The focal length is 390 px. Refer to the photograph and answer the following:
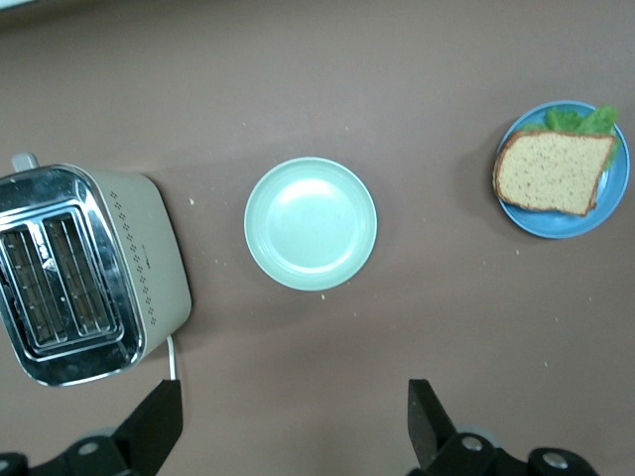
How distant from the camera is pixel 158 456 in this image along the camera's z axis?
0.13m

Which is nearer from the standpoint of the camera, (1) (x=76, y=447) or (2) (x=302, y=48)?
(1) (x=76, y=447)

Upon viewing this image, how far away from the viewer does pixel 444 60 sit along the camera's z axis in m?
0.57

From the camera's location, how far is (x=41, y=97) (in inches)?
22.86

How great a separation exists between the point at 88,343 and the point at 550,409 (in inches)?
27.04

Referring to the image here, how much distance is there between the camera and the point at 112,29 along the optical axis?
1.861 feet

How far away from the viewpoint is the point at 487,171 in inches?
23.06

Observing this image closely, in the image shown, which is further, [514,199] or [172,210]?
[172,210]

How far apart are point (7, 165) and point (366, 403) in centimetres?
68.2

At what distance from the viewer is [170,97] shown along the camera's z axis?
0.58 meters

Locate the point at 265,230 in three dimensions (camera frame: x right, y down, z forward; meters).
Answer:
(-0.084, -0.018, 0.588)

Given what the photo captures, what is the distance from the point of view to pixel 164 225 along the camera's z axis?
1.839ft

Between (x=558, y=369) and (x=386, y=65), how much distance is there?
55.1cm

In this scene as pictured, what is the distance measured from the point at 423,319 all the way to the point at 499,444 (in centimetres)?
25.3

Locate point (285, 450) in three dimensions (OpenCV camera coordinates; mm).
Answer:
(-59, 350, 641)

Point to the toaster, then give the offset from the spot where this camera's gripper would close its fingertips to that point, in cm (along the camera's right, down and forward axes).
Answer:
[84, 273], offset (-25.8, -2.7, 26.9)

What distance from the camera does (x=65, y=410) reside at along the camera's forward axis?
0.64 metres

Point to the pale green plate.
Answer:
(310, 223)

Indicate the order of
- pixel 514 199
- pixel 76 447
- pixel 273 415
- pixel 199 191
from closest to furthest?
pixel 76 447 → pixel 514 199 → pixel 199 191 → pixel 273 415

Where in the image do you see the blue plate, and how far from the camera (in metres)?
[595, 221], 0.573 metres
